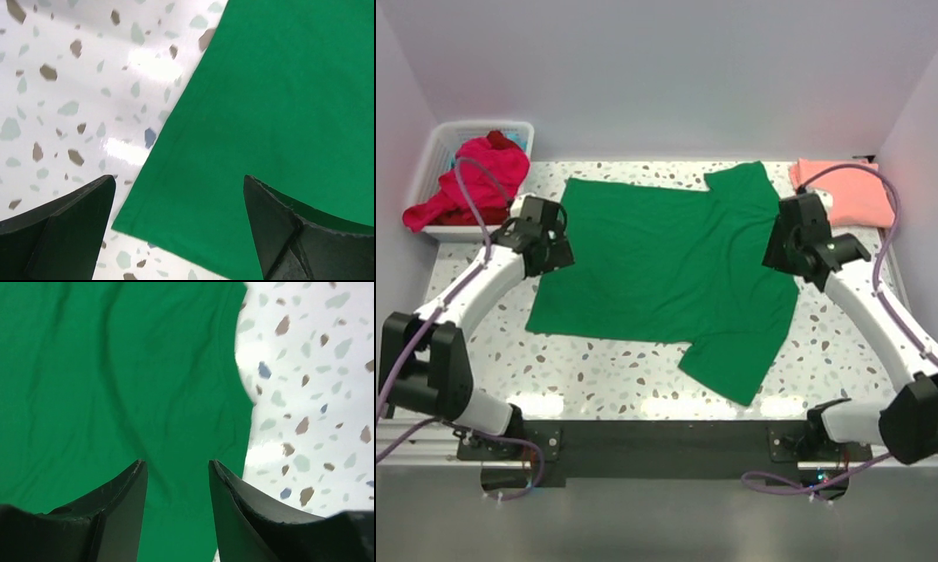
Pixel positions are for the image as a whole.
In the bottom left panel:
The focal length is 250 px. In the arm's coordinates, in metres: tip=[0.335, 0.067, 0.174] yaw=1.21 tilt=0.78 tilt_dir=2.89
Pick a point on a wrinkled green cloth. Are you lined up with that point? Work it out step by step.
Wrinkled green cloth: at (99, 375)
Spot straight below the gripper: (192, 437)
Error right in the image ≈ -0.115 m
Error up in the image ≈ 0.076 m
Image right, in the arm's axes = (cos(yaw), sin(yaw)) = (cos(1.21), sin(1.21)) = (0.353, 0.936)
Image up, in the arm's axes = (-sin(yaw), cos(yaw)) = (-0.936, 0.353)
Move = error right * image right + error up * image up = -0.115 * (0.353, 0.936) + 0.076 * (-0.936, 0.353) = (-0.112, -0.081) m
Goal = tip + move = (0.335, 0.067) + (-0.112, -0.081) = (0.223, -0.014) m
Distance to move = sqrt((-0.112)^2 + (-0.081)^2) = 0.138 m
Lined up (within 0.02 m)? 0.138 >= 0.02, so no
